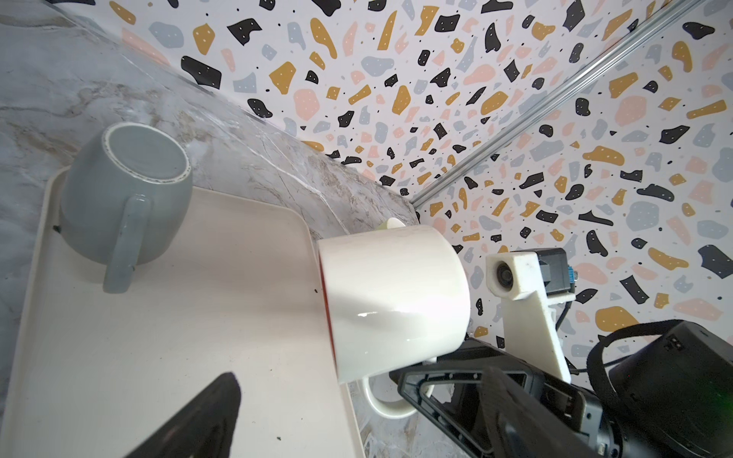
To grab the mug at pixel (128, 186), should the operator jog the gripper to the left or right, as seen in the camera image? left
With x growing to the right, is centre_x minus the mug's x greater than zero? yes
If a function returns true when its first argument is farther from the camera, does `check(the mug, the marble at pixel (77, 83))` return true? no
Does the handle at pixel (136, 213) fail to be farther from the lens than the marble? yes
